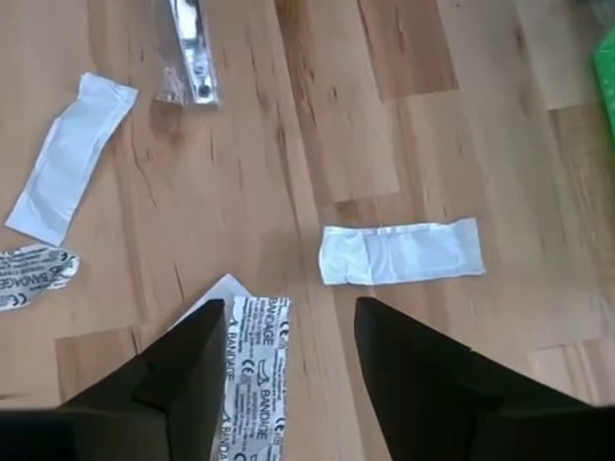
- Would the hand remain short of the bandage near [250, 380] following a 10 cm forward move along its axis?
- No
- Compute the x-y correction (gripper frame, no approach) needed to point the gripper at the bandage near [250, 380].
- Shift 1.3 cm left and 7.4 cm down.
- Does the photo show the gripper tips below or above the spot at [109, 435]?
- The gripper tips appear above the spot at [109, 435] in the photo.
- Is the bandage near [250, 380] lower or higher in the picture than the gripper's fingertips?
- The bandage near [250, 380] is lower in the picture.
